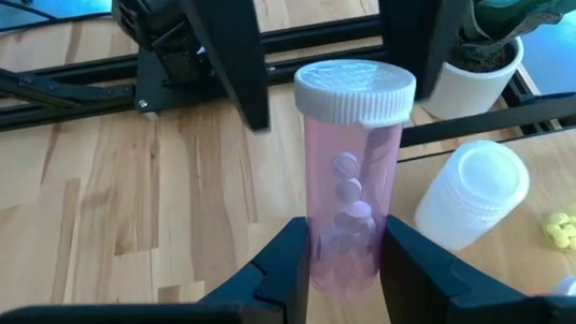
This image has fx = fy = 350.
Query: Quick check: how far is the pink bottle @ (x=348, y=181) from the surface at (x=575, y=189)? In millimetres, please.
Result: 187
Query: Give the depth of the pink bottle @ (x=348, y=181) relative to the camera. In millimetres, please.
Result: 87
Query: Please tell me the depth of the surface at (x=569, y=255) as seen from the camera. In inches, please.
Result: 6.9
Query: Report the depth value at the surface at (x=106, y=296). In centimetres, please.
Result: 33.1
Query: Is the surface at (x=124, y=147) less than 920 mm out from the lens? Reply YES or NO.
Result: YES
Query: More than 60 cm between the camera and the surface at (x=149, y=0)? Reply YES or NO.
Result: NO
